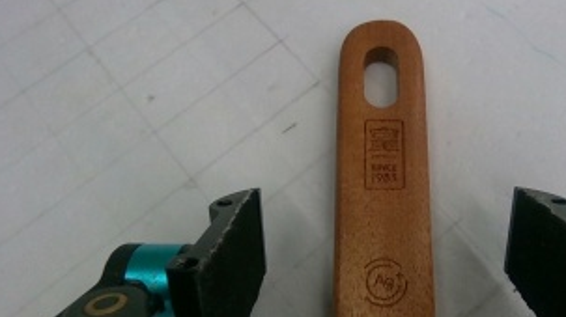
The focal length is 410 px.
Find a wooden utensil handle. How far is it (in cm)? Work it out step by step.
Location: (383, 286)
Endpoints: (337, 222), (428, 222)
Span in the image = 428 - 337 = 91 px
Physical span ~ 2.3 cm
Depth = focal length * physical span / span in the image = 410 * 2.3 / 91 = 10.4 cm
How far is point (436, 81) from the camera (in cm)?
12.4
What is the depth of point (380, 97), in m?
0.122
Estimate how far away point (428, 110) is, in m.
0.121
